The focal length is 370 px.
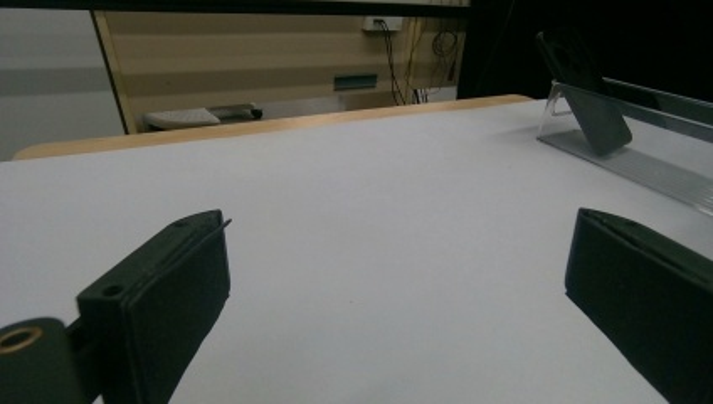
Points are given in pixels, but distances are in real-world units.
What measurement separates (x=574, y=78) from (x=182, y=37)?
4.016ft

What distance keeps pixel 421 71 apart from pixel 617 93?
54.35 inches

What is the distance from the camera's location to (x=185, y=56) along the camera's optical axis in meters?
1.258

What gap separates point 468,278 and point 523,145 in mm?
275

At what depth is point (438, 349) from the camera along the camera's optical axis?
0.190 meters

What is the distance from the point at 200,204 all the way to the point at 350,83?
55.58 inches

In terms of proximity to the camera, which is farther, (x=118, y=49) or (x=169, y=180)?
(x=118, y=49)

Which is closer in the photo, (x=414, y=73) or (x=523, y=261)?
(x=523, y=261)

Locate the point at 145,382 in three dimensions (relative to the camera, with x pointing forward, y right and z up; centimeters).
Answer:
(6.0, -3.5, -3.0)

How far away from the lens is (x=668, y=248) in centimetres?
7.4

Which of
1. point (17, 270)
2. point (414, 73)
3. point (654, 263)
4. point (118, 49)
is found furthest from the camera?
point (414, 73)

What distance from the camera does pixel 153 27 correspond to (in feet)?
3.837

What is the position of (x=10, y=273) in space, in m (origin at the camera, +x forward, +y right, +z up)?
(0.215, -0.206, -0.042)

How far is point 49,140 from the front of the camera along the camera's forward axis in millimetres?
1170

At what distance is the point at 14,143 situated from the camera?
113.1 cm

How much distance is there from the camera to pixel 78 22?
42.10 inches

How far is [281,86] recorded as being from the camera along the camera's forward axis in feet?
4.825
